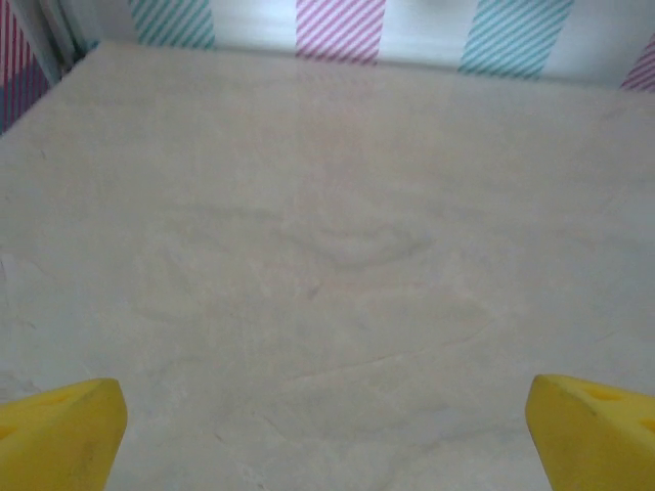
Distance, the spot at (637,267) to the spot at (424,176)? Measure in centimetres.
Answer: 14.8 cm
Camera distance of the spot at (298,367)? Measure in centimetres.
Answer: 20.1 cm
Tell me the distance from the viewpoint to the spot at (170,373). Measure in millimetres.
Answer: 196 mm
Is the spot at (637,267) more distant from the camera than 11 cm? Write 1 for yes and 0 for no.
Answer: 1
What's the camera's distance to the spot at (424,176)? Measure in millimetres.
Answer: 301 mm
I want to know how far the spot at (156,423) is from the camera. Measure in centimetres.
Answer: 18.0 cm
